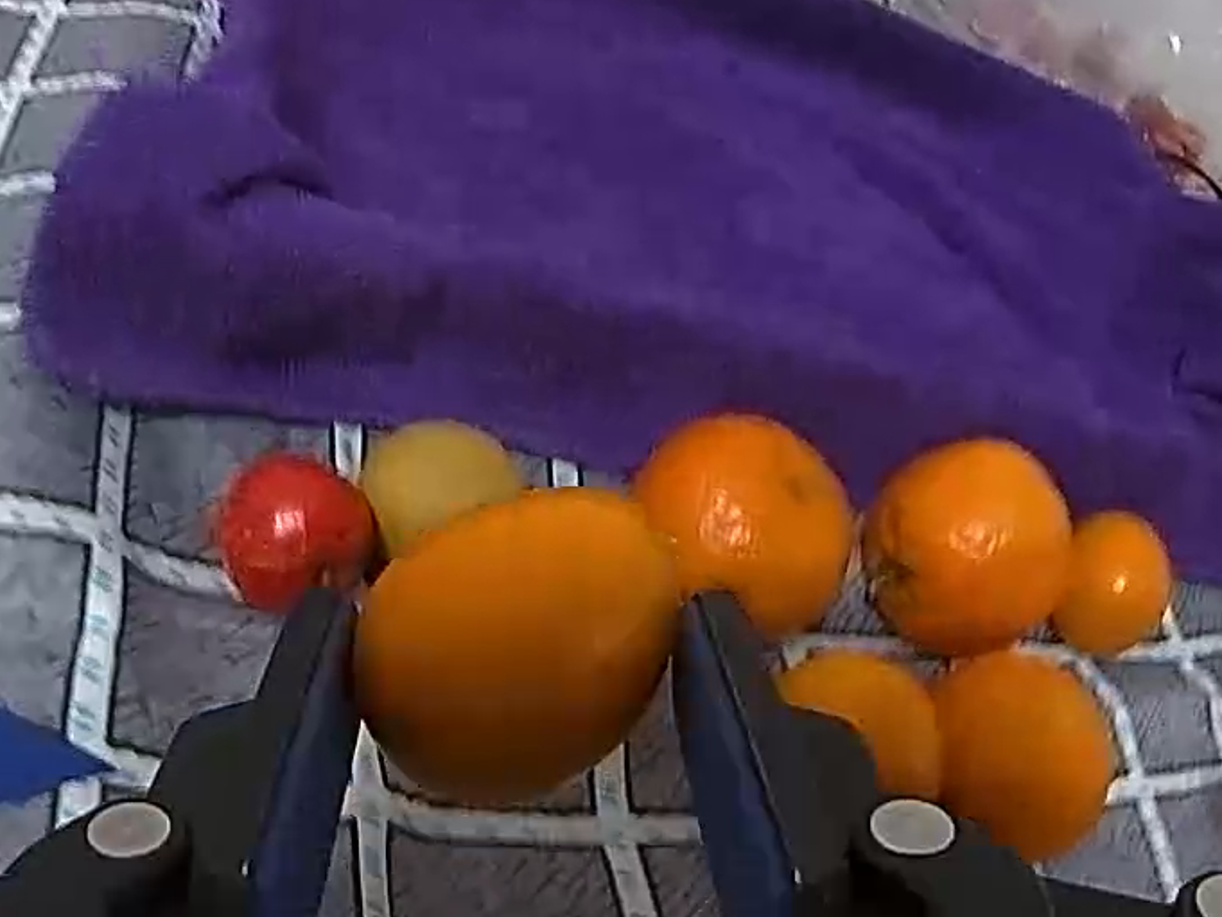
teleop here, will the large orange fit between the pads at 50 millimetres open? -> Yes
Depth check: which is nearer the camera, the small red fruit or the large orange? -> The large orange
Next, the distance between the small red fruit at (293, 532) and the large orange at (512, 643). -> Roughly 62 millimetres
